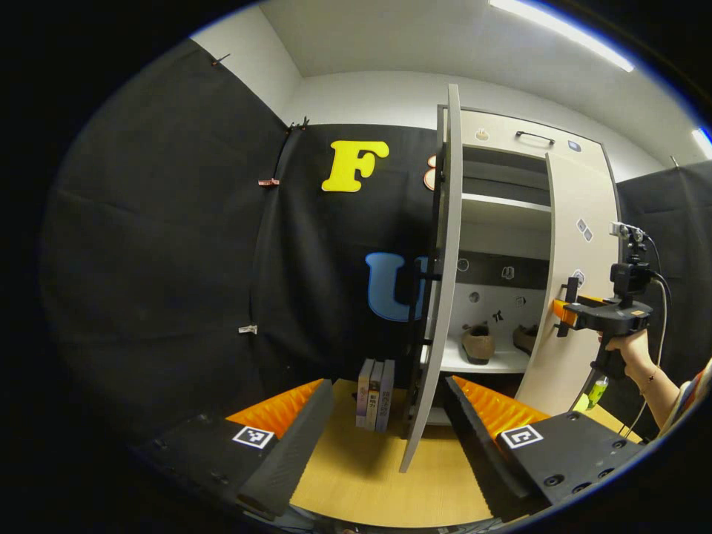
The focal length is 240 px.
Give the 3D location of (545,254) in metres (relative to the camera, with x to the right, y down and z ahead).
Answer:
(0.656, -0.056, 0.634)

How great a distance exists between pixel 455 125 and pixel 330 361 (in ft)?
3.56

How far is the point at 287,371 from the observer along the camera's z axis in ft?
3.44

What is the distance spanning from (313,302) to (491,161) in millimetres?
901

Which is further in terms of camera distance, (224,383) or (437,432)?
(224,383)

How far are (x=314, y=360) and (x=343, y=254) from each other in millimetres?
585

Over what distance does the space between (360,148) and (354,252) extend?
0.57 meters

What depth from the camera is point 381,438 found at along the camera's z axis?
59.5cm

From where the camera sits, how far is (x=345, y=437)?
61.4 cm

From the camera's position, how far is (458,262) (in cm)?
73.9

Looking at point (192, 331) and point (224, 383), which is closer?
point (192, 331)

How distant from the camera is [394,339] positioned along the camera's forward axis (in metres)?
0.95

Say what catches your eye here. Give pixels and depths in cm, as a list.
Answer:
- cabinet shelf (506, 363): 47.3 cm

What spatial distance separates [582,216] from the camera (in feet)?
1.20

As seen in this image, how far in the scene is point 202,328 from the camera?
694mm

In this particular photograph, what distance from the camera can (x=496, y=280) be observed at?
0.70 m

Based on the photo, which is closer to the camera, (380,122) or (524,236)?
(524,236)

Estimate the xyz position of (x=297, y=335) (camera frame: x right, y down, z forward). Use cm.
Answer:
(-27.9, 35.8, 104.1)
